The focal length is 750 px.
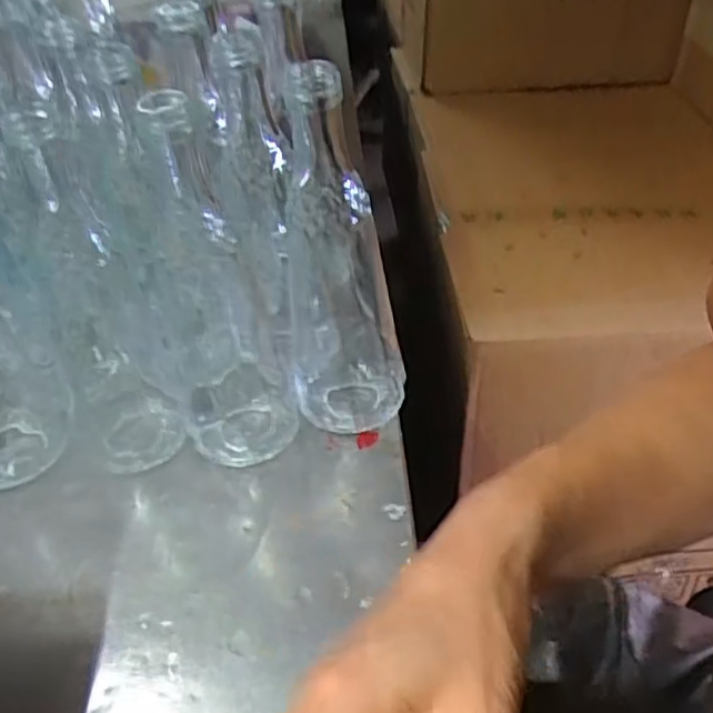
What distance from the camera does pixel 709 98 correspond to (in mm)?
1014

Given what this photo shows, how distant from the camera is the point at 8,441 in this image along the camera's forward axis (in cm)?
46.3

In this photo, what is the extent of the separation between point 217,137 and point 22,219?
12.6 cm

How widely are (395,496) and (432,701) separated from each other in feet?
0.672

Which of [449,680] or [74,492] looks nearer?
[449,680]

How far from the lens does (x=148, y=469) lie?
44.8 centimetres

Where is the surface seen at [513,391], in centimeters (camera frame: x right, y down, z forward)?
(14.1, 3.1, 67.3)

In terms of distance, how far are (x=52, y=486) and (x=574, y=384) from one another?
448 mm

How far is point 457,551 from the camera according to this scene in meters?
0.252

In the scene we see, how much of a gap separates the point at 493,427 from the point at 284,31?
411mm

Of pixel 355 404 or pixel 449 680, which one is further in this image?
pixel 355 404

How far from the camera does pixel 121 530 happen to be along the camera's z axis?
0.426m

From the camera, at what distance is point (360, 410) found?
473 mm

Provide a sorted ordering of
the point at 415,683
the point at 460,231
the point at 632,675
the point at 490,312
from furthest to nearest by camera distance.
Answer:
the point at 460,231 → the point at 490,312 → the point at 632,675 → the point at 415,683

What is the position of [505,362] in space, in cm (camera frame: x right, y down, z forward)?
(12.9, 0.5, 64.7)

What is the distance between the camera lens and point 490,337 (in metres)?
0.626

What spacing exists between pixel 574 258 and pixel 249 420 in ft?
1.280

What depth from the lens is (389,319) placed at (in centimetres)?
44.8

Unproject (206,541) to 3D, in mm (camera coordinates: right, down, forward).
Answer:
(-83, 102, 415)

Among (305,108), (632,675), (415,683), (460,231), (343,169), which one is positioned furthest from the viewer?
(460,231)

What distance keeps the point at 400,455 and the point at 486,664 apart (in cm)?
22.5

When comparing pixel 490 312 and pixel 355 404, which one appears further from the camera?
pixel 490 312

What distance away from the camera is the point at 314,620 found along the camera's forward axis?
373 mm
